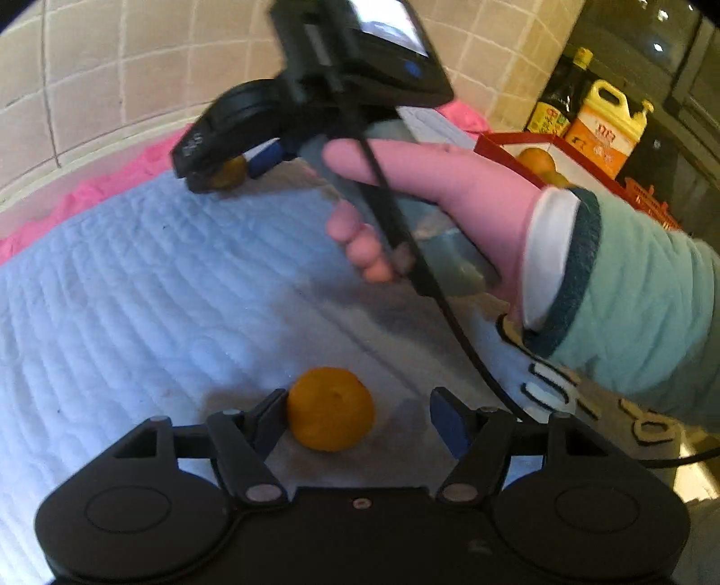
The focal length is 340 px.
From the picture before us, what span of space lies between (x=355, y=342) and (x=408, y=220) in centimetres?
8.2

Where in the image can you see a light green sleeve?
(638, 306)

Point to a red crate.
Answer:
(652, 202)

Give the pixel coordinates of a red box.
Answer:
(515, 149)

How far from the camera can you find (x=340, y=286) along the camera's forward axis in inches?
8.49

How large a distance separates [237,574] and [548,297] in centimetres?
13.0

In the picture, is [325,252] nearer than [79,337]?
No

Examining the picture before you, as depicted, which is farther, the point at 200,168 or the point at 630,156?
the point at 630,156

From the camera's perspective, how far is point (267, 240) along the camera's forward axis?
0.227 metres

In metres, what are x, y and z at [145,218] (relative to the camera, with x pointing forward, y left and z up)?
(0.211, 0.164, 0.072)

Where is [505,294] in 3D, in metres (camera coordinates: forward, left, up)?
(0.147, -0.067, 0.009)

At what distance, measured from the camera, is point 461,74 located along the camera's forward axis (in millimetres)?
413

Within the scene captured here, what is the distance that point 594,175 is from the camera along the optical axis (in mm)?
397

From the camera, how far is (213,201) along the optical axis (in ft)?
0.784

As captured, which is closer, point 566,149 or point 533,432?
point 533,432

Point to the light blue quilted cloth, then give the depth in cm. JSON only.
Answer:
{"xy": [134, 293], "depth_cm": 17.2}

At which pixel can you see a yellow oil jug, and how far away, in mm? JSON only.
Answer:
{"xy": [603, 126], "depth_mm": 478}

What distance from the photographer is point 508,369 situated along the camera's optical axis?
0.681ft

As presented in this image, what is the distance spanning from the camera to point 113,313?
160mm

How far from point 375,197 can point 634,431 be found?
26.7 cm

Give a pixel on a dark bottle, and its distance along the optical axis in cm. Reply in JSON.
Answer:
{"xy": [562, 94], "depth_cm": 49.8}

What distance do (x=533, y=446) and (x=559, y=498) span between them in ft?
0.119

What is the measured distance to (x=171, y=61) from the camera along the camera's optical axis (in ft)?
0.737
